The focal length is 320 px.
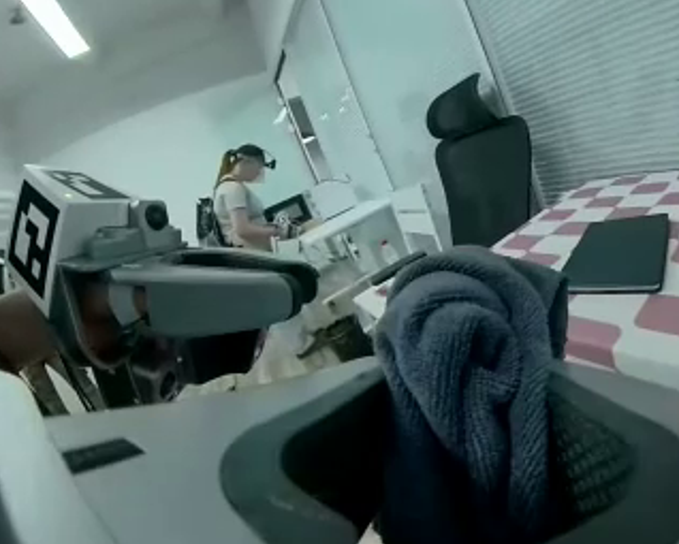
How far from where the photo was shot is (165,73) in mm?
3320

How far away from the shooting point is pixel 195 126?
351.1cm

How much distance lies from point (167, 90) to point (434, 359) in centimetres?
435.0

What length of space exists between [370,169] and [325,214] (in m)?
0.494

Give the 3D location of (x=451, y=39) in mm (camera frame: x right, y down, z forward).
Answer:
(350, -826, 907)

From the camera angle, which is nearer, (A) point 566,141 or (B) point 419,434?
(B) point 419,434

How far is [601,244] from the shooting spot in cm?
39.1

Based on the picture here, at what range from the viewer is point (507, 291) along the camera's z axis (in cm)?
9.2

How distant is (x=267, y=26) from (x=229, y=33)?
0.929m

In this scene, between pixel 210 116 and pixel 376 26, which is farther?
pixel 210 116

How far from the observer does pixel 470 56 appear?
86.8cm

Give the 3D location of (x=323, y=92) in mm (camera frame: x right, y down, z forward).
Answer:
(-190, -1326, 2264)

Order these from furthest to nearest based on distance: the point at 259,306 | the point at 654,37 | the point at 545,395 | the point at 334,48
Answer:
the point at 334,48 → the point at 654,37 → the point at 259,306 → the point at 545,395

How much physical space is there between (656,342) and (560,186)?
2.679 feet

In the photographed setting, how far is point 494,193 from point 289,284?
93.1 cm

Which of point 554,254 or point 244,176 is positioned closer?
point 554,254

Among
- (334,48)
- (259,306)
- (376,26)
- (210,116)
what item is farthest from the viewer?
(210,116)

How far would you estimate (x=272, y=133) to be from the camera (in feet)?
12.065

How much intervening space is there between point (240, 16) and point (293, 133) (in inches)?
64.13

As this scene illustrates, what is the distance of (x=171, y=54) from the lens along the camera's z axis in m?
3.279

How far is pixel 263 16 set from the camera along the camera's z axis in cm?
271.9

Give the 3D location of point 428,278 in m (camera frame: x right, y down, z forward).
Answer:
(0.028, 0.003, 0.102)

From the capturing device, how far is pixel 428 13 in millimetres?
942
